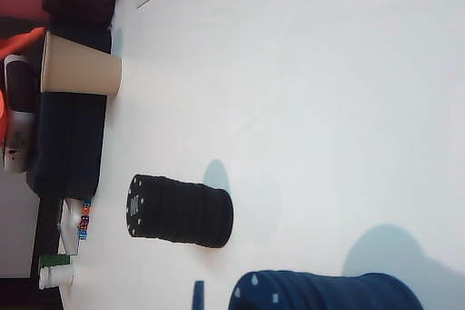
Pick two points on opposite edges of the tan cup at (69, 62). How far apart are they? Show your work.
Real span ≈ 9.7 cm
Endpoints: (42, 61), (120, 66)
Span in the image = √((120 - 42)² + (66 - 61)²) = 78 px
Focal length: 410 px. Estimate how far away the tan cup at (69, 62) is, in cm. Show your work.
Depth = focal length · real span / span in the image = 410 · 9.7 / 78 = 51.0 cm
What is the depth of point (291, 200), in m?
0.204
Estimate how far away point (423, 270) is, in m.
0.137
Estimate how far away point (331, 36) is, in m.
0.188
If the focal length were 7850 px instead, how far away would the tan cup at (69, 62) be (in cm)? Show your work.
Depth = focal length · real span / span in the image = 7850 · 9.7 / 78 = 976.2 cm
